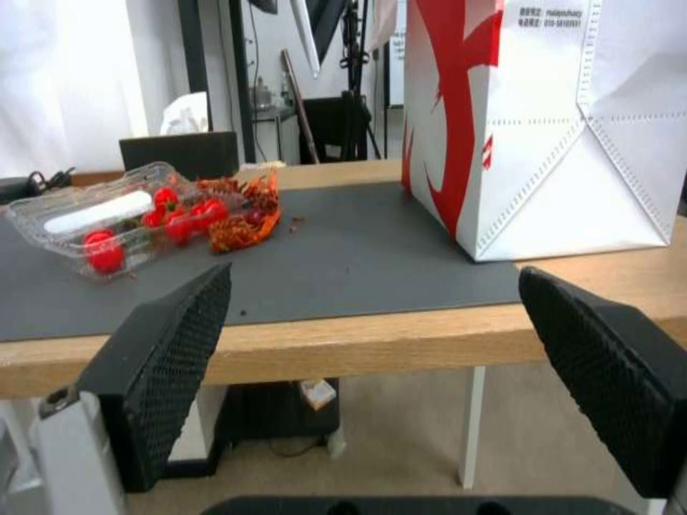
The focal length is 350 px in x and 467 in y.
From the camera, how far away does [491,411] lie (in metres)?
1.26

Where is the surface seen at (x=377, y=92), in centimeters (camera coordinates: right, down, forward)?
(24.4, -91.5, 258.2)

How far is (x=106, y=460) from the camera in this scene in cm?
6.5

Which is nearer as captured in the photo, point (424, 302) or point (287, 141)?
point (424, 302)

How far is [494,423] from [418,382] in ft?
1.05

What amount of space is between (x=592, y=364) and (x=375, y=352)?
0.526ft

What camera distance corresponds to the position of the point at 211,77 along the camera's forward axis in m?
1.05

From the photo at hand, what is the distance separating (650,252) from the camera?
0.32 m

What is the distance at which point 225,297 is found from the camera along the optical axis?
0.377 ft

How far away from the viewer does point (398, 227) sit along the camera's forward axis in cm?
42.4

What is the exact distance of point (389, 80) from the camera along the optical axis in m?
2.56

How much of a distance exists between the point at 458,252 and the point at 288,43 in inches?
106.48

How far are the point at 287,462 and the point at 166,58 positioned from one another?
998mm

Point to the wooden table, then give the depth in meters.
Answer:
[373, 340], 0.239 meters

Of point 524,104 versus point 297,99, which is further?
point 297,99

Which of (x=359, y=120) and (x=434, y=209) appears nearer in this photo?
(x=434, y=209)

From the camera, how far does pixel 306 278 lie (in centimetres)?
32.5

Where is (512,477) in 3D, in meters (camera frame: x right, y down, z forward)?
(0.514, 0.507, 1.055)
